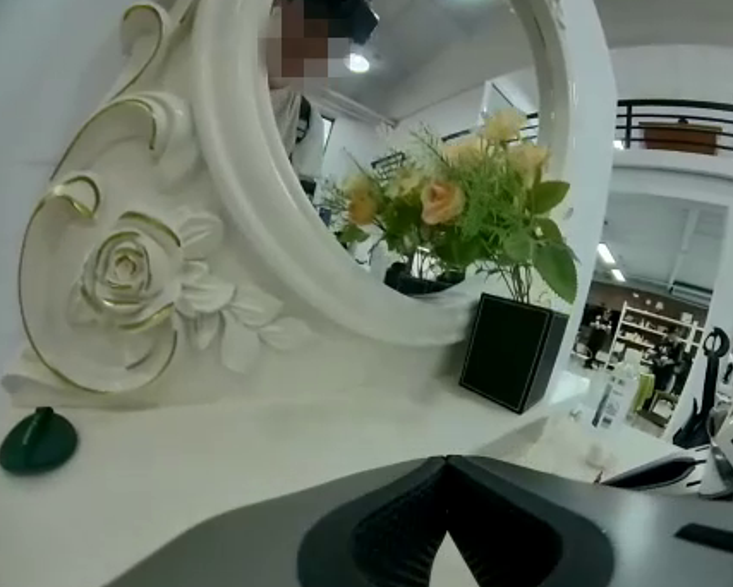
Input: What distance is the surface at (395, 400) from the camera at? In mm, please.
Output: 240 millimeters.
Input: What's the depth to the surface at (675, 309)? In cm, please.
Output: 225.9 centimeters.
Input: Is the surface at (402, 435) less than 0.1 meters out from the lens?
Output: Nope.
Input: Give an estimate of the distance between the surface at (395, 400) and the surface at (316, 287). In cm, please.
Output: 13.3 centimeters.
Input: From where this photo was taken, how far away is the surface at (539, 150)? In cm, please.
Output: 13.3 centimeters.
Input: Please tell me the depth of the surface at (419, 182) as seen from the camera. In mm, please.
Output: 233 millimeters.
